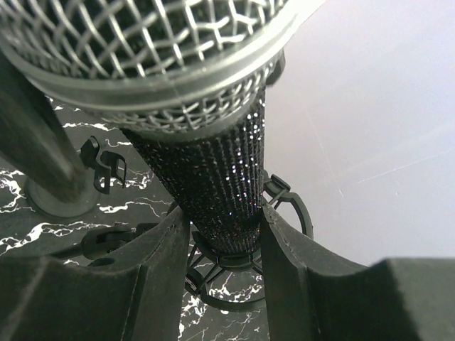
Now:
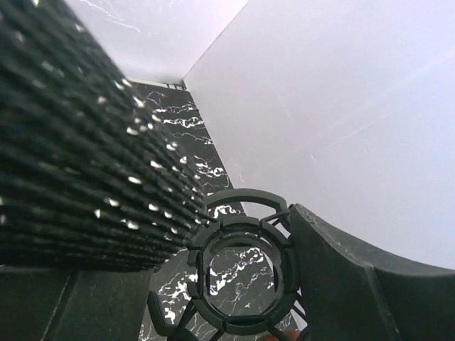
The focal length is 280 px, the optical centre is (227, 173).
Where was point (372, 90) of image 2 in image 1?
[409, 132]
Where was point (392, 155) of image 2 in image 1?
[424, 202]
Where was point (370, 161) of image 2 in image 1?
[400, 204]
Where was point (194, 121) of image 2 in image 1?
hidden
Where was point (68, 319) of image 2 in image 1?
on the gripper
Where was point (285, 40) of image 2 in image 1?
[325, 72]
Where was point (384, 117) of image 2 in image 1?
[420, 161]
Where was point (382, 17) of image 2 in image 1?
[428, 59]
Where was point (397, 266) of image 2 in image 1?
on the gripper
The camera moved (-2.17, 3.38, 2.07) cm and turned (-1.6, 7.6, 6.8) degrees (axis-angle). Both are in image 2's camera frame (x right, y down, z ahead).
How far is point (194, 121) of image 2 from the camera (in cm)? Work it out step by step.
In image 1: hidden, so can't triangulate
Estimated depth: about 79.4 cm
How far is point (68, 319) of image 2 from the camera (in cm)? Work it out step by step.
In image 1: it moves with the camera, so can't triangulate
Estimated depth: about 6.2 cm
